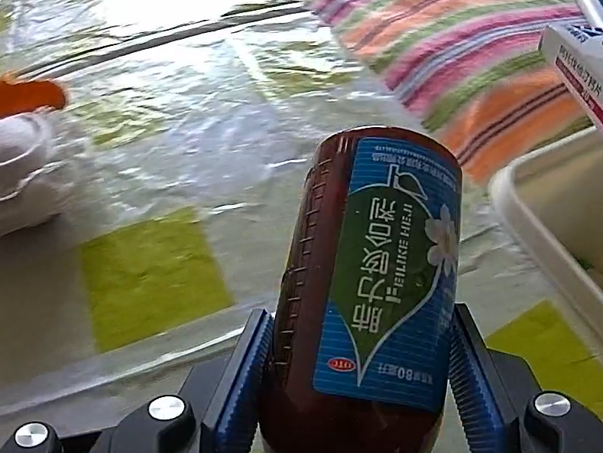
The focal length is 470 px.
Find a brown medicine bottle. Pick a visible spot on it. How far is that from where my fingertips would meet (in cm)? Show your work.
Where the fingertips would meet: pixel (357, 321), depth ≈ 13.1 cm
Brown medicine bottle: pixel (357, 364), depth ≈ 8.8 cm
Ahead = object depth - fingertip depth = 8.8 - 13.1 = -4.3 cm
Right of the fingertips ≈ 0.0 cm
Down from the fingertips ≈ -0.2 cm
Distance = √(ahead² + right² + down²) = √((-4.3)² + 0.0² + (-0.2)²) = 4.3 cm
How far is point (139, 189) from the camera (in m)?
0.204
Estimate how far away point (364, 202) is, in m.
0.107
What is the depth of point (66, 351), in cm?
14.6
